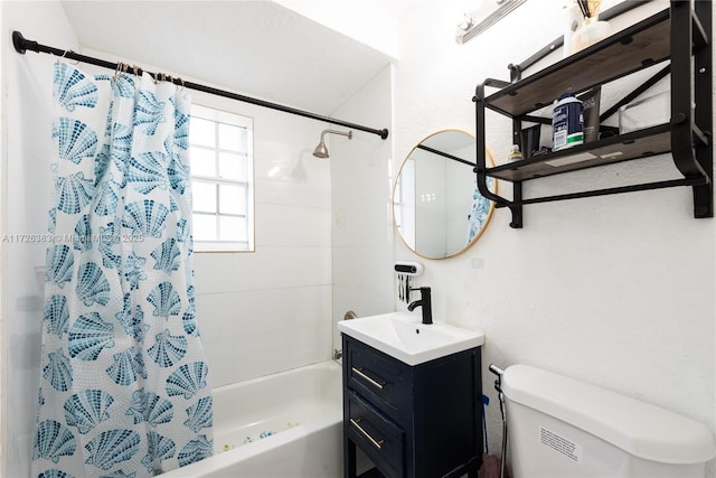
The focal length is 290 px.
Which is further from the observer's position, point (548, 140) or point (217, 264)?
point (217, 264)

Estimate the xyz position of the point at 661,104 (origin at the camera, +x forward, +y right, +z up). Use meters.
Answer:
(0.76, 0.79, 0.35)

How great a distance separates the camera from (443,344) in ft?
3.55

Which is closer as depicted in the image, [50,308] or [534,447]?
[534,447]

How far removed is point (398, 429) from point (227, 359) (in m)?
1.38

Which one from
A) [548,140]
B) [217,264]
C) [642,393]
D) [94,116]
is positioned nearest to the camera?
[642,393]

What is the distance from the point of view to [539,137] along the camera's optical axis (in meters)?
1.01

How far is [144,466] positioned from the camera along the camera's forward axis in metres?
1.18

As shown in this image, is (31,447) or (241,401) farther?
(241,401)

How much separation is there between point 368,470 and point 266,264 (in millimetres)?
1390

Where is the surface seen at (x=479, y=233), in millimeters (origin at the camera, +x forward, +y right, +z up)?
(1226, 508, 23)

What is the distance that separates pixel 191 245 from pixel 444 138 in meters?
1.29

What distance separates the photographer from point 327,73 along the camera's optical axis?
6.10 feet

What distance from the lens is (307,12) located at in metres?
1.41

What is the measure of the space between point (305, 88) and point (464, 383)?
202cm

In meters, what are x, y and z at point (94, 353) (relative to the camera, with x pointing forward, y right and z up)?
(1.11, -1.00, -0.43)

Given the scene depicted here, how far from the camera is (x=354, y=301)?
2100mm

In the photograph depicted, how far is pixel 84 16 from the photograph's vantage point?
140 cm

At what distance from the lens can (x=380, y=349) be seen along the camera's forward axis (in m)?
1.11

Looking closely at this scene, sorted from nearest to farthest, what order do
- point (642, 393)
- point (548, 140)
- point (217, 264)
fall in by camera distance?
point (642, 393) < point (548, 140) < point (217, 264)

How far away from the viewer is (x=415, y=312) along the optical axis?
1544mm

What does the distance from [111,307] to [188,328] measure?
291 millimetres

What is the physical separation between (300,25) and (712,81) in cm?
152
